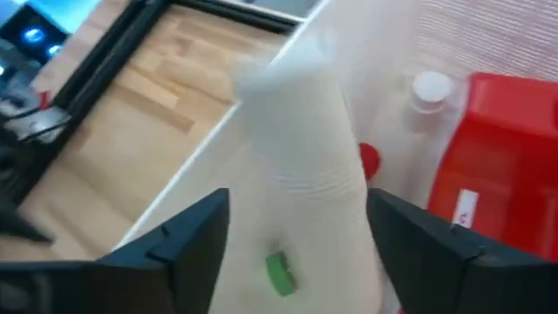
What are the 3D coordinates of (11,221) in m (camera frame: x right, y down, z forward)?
(-0.228, 0.055, 0.244)

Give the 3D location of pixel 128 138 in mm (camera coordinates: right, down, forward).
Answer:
(-228, -27, 434)

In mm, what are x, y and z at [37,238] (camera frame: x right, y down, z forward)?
(-217, 73, 256)

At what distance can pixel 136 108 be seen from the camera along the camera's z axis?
449mm

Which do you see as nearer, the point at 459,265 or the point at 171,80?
the point at 459,265

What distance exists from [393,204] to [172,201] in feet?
0.41

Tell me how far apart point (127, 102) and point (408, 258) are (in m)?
0.48

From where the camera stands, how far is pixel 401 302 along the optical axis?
87mm

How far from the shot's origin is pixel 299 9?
1.371 feet

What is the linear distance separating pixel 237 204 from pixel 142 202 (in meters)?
0.26

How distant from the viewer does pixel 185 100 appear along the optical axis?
0.43m

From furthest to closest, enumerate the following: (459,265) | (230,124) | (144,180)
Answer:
(144,180) > (230,124) > (459,265)

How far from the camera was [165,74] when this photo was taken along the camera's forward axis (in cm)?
45.7

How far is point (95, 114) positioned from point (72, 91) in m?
0.08

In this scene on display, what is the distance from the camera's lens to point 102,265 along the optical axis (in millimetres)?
34

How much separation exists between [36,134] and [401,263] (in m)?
0.54

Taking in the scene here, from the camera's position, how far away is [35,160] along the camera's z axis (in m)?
0.46

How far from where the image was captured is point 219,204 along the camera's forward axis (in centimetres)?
8.7

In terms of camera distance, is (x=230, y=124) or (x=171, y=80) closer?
(x=230, y=124)

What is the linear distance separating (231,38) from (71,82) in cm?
29.4

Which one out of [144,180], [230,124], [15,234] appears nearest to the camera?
[230,124]

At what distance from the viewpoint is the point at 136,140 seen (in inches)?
16.91
